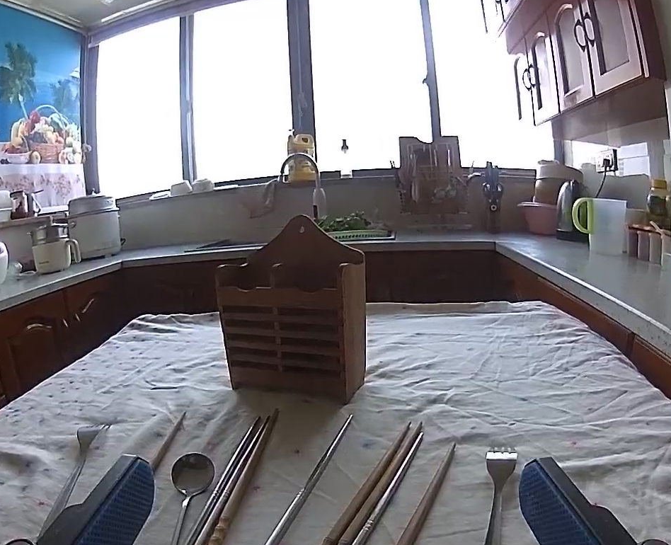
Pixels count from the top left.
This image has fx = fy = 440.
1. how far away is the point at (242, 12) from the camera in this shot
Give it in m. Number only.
2.16
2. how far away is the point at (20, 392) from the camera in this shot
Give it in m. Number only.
1.03
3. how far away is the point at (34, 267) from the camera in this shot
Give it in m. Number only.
1.57
